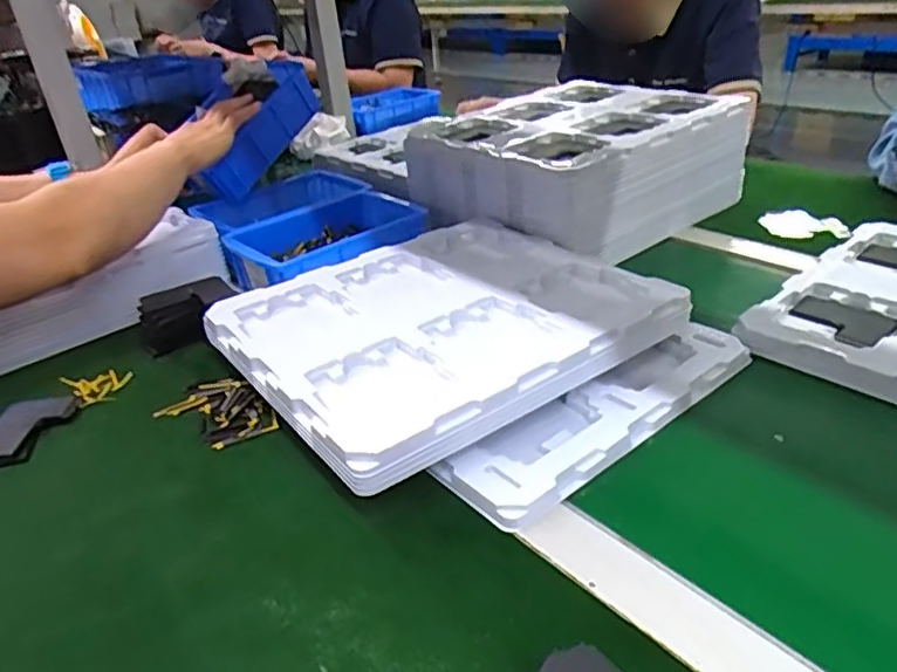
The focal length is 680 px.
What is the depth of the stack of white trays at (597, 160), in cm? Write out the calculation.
Edges: (404, 151), (743, 186)
True size: about 42.9 cm
Size in pixels = sqrt((743 - 404)^2 + (186 - 151)^2) = 341 px
Depth = focal length * true size / size in pixels = 680 * 42.9 / 341 = 85.5 cm
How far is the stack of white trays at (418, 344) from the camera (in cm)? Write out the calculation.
Edges: (322, 460), (676, 285)
True size: about 33.9 cm
Size in pixels = sqrt((676 - 322)^2 + (460 - 285)^2) = 395 px
Depth = focal length * true size / size in pixels = 680 * 33.9 / 395 = 58.4 cm
